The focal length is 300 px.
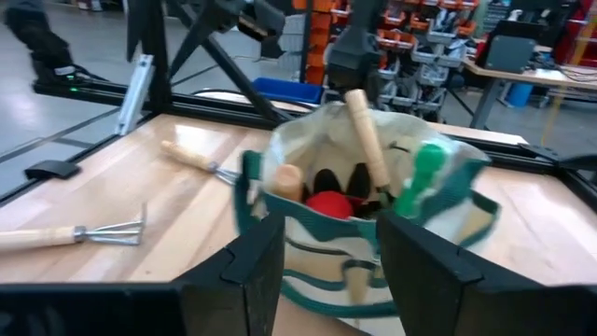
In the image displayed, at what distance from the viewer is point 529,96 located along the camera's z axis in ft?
12.09

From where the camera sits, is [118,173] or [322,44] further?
[322,44]

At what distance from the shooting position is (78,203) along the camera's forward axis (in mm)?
338

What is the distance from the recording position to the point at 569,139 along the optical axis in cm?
283.2

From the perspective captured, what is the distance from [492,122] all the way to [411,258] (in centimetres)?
350.1

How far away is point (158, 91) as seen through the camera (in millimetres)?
555

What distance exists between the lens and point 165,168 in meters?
0.42

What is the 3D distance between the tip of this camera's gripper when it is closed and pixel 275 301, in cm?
3.4

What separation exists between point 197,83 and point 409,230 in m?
3.44

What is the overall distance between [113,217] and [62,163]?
139mm

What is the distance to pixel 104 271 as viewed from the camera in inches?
10.46

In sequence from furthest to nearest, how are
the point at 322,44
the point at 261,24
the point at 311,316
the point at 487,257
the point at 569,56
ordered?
the point at 569,56 → the point at 322,44 → the point at 487,257 → the point at 261,24 → the point at 311,316

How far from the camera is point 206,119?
1.855 feet

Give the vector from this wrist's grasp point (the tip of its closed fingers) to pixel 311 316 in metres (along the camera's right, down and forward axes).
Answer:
(-0.002, 0.102, 0.139)

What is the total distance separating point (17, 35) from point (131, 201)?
464 mm

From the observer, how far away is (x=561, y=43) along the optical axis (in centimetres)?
327.6

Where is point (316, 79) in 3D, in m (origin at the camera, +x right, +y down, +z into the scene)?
(0.135, -0.764, 2.572)

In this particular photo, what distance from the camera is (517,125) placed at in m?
3.00

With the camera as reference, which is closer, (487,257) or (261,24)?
(261,24)

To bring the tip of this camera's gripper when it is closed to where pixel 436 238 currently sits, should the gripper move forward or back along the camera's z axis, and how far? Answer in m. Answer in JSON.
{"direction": "back", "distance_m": 0.029}

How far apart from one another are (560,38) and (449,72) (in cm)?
245.0

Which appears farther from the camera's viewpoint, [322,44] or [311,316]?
[322,44]

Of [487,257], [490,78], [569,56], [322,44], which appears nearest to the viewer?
[487,257]

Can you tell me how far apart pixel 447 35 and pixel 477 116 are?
0.78 meters

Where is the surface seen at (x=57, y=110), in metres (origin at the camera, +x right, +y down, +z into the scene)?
(-2.135, -0.519, 2.628)

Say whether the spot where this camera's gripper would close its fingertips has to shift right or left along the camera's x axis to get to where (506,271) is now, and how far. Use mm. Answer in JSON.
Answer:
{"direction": "right", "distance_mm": 33}

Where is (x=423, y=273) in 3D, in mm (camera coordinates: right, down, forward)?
(30, 25, 73)
